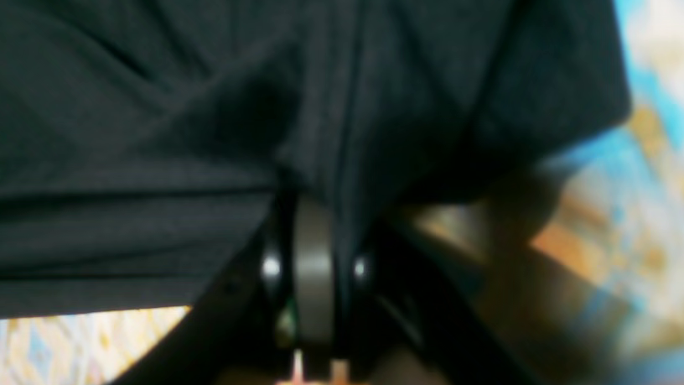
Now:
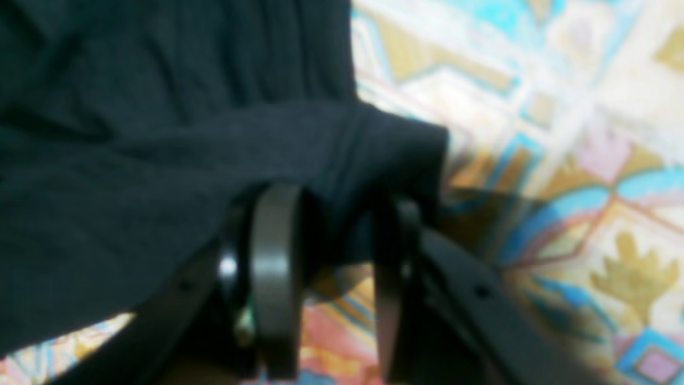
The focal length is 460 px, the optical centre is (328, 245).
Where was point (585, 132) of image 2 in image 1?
out of view
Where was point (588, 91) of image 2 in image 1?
out of view
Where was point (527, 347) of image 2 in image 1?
on the gripper
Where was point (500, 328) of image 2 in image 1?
on the gripper
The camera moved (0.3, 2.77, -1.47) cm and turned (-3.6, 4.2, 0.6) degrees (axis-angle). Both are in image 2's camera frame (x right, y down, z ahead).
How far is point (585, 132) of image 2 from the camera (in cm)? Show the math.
Same point in image 1: out of view, so can't triangulate
Depth ≈ 10.4 cm
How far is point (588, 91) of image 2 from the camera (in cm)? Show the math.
Same point in image 1: out of view, so can't triangulate
Depth ≈ 10.2 cm
